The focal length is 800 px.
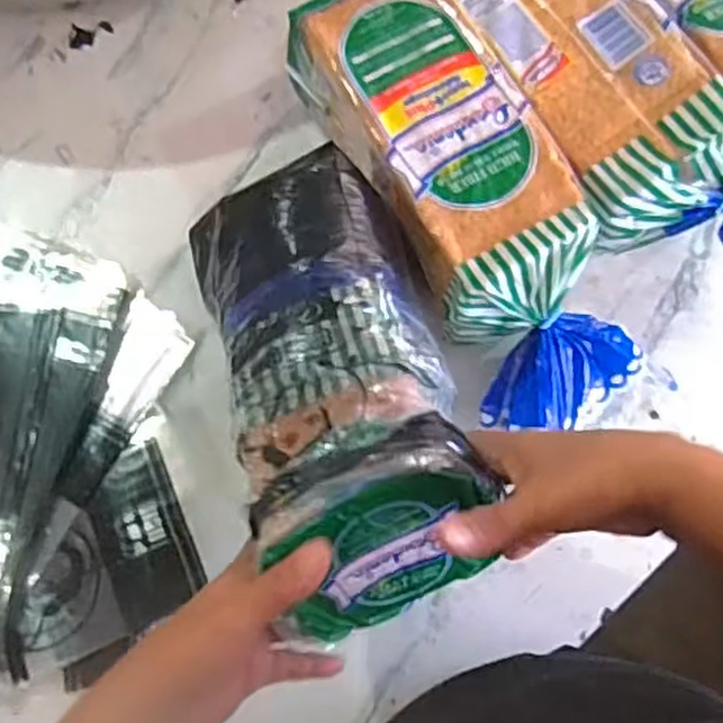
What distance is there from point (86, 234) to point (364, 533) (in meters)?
0.38

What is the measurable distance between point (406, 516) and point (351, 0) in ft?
1.26

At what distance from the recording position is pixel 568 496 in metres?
0.36

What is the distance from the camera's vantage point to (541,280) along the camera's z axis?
0.53 metres

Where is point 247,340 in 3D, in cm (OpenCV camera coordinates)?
(-6.9, -1.3, 50.1)

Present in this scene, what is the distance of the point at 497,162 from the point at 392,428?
22.5 cm

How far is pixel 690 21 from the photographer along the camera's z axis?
1.864ft

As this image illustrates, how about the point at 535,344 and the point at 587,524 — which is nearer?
the point at 587,524

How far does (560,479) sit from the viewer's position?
0.37 meters

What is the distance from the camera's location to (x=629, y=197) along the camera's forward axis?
534mm

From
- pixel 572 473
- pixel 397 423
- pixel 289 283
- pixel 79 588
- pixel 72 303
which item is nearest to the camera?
pixel 572 473

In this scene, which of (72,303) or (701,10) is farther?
(72,303)

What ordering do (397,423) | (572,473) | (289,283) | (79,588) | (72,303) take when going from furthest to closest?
(72,303), (79,588), (289,283), (397,423), (572,473)

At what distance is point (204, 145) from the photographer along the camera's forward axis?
0.68 meters

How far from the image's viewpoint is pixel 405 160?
1.798 ft

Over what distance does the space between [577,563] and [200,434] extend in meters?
0.29

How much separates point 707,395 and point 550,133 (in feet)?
0.75

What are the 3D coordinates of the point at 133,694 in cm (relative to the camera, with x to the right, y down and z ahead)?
(-10.0, 14.6, 35.4)

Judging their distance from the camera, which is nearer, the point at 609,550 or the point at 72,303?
the point at 609,550

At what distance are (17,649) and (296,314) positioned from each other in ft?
0.99

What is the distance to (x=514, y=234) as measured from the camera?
1.725ft

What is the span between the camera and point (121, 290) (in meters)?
0.64

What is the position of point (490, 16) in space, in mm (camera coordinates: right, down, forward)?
(94, -249, 586)
